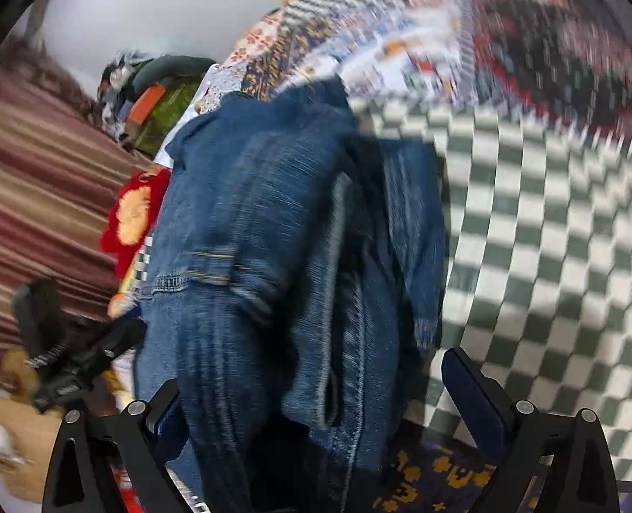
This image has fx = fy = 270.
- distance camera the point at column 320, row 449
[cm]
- Depth: 8.9 cm.
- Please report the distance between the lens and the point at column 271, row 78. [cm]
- Estimated at 35.6 cm.
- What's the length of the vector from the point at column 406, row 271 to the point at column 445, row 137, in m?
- I'd say 0.086 m.
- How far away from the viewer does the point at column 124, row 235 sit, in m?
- The point at column 124, row 235 sits about 0.536 m away.
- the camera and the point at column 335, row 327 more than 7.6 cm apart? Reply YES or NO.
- YES
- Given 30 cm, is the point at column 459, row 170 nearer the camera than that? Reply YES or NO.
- YES
